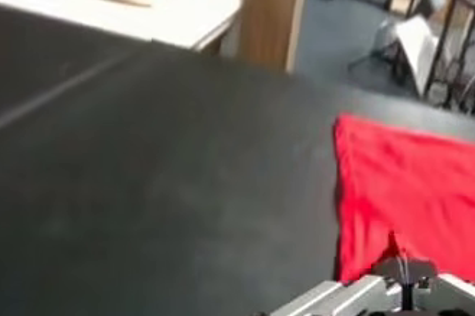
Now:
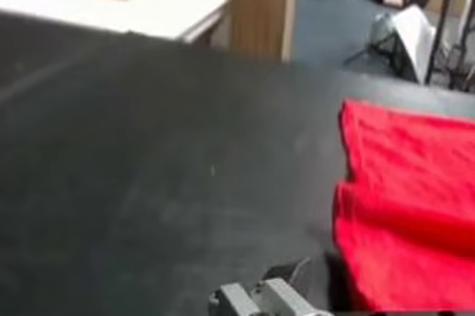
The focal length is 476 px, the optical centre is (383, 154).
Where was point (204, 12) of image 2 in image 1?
[217, 21]
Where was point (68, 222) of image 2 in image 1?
[112, 204]
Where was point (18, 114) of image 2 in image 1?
[66, 112]
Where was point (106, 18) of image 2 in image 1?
[131, 24]
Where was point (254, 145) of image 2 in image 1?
[259, 149]
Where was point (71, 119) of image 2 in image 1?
[108, 118]
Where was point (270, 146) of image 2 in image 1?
[272, 151]
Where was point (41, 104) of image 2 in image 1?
[83, 105]
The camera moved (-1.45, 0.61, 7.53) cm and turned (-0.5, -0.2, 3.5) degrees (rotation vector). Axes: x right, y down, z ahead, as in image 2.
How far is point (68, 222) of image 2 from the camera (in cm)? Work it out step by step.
In image 1: (112, 204)
Lens distortion: small
Corrected for the turn = (112, 204) rotated by (0.5, 0.2, -3.5) degrees = (118, 216)
Shift in x = 118 - 68 = 50 px
Pixels from centre = 118 - 383 = -265 px
Depth = (focal length * move right - pixels from centre * move ahead) / shift = (476 * (-1.45) - (-265) * 7.53) / 50 = (-690.2 - (-1995.45)) / 50 = 1305.25 / 50 = 26.1 cm
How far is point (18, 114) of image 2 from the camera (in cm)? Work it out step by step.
In image 1: (66, 112)
Lens distortion: too large to triangulate
Depth ≈ 34.9 cm
